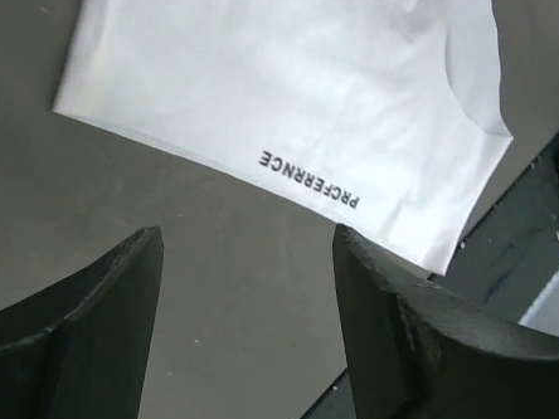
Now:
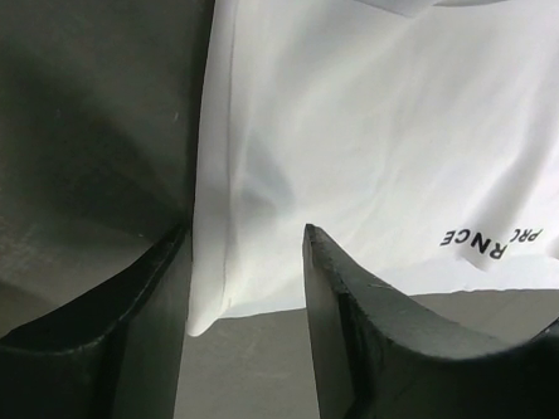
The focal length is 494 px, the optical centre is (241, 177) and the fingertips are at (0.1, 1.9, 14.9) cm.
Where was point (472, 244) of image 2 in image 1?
[283, 173]
